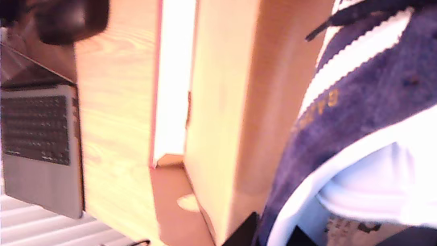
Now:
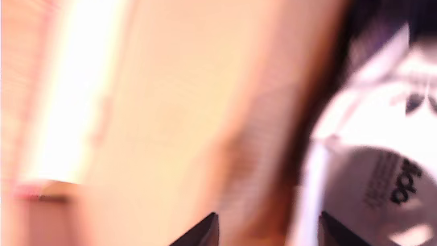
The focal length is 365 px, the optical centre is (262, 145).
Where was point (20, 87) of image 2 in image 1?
[136, 102]
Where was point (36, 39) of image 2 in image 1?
[140, 66]
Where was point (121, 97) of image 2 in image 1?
[196, 94]
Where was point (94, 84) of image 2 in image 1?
[179, 89]
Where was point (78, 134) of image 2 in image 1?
[175, 125]
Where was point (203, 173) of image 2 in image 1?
[235, 124]
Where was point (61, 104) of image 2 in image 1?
[161, 106]
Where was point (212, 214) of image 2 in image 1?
on the gripper
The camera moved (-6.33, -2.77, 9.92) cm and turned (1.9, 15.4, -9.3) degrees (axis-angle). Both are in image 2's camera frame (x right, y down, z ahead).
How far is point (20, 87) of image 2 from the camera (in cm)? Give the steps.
Same point in image 1: (136, 102)
Lens distortion: small
Without the rotation = (136, 102) rotated by (-1.9, -15.4, 9.3) degrees = (23, 78)
Disparity in y = 78 - 87 = -9 px, too small to triangulate
Depth ~ 36.4 cm
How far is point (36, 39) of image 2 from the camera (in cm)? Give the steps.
Same point in image 1: (140, 66)
Lens distortion: small
Without the rotation = (140, 66) rotated by (-1.9, -15.4, 9.3) degrees = (35, 39)
Disparity in x = 35 - 36 = -1 px, too small to triangulate
Depth ~ 35.7 cm
